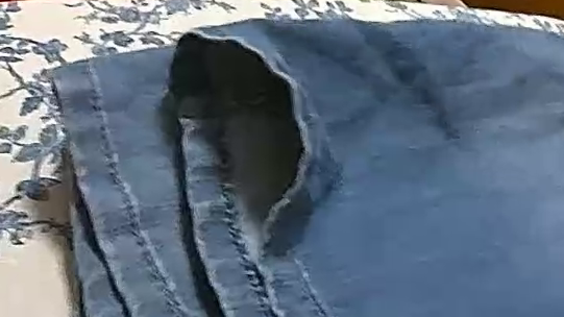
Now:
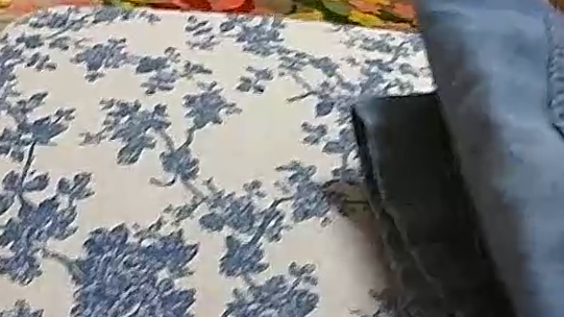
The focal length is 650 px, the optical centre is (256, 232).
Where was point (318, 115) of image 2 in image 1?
[22, 114]
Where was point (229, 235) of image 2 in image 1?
out of view
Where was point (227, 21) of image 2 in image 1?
out of view
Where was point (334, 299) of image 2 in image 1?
out of view
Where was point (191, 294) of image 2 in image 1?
out of view
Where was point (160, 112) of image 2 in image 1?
out of view
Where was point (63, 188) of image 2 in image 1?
out of view
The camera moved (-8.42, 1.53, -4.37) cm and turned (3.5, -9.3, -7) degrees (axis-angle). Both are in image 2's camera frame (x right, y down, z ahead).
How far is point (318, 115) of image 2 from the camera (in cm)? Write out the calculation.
Match in image 1: (22, 114)
Lens distortion: too large to triangulate
Estimated depth ≈ 33.0 cm
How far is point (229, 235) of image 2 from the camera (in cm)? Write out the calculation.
Match in image 1: out of view, so can't triangulate
Estimated depth ≈ 25.0 cm
